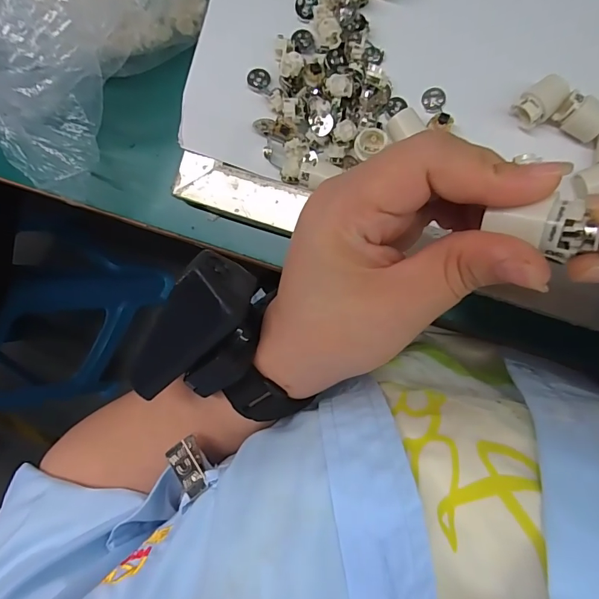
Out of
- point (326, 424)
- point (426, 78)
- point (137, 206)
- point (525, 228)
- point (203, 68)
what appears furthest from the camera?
point (426, 78)

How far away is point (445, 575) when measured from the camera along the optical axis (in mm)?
136

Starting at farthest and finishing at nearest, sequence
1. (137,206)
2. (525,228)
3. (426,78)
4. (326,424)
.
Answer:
(426,78)
(137,206)
(326,424)
(525,228)

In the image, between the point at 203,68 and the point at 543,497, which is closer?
the point at 543,497

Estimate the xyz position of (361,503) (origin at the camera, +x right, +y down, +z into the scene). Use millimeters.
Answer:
(21, 70, 144)

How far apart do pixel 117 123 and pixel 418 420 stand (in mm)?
288

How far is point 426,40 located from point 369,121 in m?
0.190

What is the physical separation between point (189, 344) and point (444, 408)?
0.372 feet

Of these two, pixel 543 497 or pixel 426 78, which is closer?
pixel 543 497

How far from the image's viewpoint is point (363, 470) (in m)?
0.152

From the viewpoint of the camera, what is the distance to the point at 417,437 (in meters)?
0.163

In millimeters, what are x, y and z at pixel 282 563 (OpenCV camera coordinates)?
(-6, 85, 135)

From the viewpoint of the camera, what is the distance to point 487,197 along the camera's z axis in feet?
0.413

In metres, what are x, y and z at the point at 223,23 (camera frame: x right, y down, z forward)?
(-0.050, -0.179, 0.272)

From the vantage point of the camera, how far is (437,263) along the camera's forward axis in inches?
5.52

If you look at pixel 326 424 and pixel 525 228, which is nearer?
pixel 525 228

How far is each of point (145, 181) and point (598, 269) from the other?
0.307m

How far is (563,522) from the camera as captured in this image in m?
0.141

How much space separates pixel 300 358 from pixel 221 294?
41 mm

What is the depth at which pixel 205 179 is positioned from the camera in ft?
0.928

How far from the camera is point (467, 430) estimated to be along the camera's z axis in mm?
169

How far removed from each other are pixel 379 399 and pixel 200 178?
19.0 centimetres

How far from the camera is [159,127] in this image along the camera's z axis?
32.5cm
